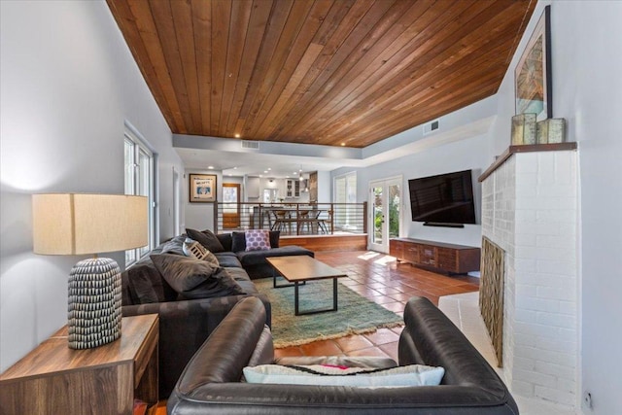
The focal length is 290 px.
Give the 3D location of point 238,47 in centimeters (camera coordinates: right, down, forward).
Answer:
(-67, -148, 265)

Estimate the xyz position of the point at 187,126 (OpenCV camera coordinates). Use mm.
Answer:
(-2305, -1500, 5340)

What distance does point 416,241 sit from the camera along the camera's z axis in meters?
5.67

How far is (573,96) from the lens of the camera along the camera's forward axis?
5.47ft

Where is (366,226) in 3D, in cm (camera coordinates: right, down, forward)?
(161, 56, 826)

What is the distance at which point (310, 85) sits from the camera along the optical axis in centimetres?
351

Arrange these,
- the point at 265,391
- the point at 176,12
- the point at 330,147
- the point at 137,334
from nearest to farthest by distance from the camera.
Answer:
the point at 265,391 < the point at 137,334 < the point at 176,12 < the point at 330,147

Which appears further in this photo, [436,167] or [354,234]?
[354,234]

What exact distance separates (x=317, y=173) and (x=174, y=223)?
5.73m

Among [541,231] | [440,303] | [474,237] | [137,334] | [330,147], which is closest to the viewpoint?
[137,334]

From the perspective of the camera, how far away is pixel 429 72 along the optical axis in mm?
3176

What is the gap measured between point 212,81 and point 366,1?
2.04 metres

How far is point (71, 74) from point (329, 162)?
6429 millimetres

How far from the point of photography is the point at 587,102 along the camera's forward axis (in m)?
1.50

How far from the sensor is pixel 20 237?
116cm

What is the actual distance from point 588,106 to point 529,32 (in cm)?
129

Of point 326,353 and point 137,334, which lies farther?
point 326,353

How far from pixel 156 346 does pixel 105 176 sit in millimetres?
1238

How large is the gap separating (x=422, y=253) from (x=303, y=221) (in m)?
3.63

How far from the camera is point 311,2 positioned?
2082 millimetres

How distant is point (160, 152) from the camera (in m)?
4.28

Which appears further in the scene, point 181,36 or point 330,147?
point 330,147

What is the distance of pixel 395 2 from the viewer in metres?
2.09
